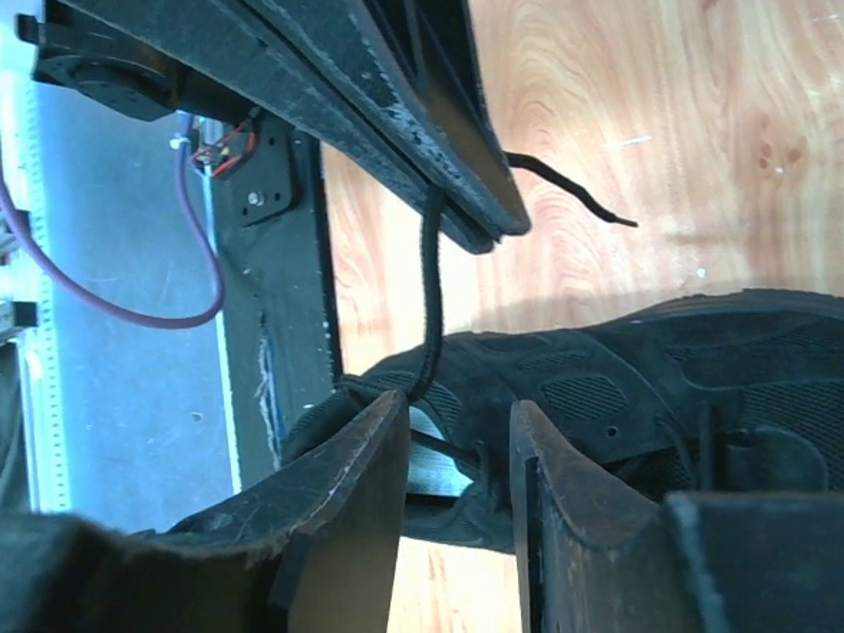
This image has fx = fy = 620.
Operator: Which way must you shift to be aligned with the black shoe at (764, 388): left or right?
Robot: Right
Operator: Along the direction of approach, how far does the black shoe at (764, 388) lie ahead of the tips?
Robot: Roughly 0.031 m
